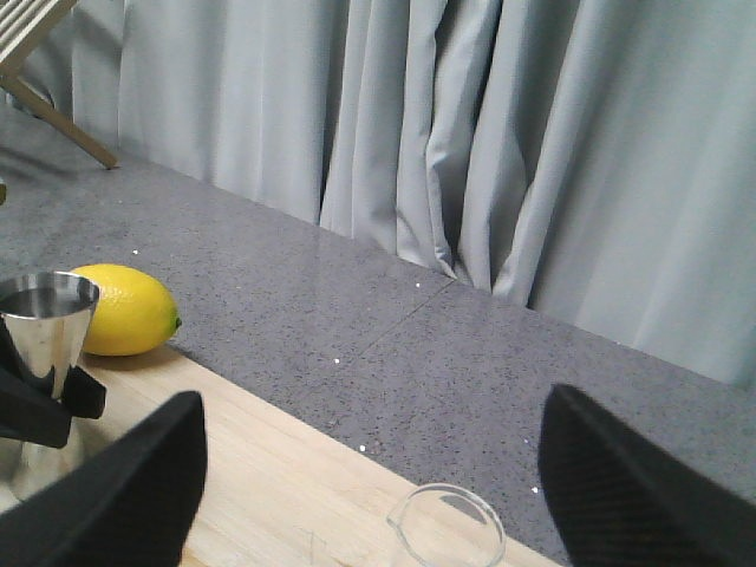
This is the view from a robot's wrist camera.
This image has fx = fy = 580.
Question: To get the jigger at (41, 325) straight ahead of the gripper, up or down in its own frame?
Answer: It's down.

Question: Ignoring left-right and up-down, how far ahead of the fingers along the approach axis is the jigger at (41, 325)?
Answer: About 14.3 cm, forward only.

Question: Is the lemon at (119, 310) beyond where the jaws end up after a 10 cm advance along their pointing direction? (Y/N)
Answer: Y.

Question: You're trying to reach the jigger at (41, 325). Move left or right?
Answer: I'm going with left.

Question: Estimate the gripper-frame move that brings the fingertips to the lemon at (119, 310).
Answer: You'd move 17.0 cm to the left, 8.8 cm down and 25.4 cm forward.

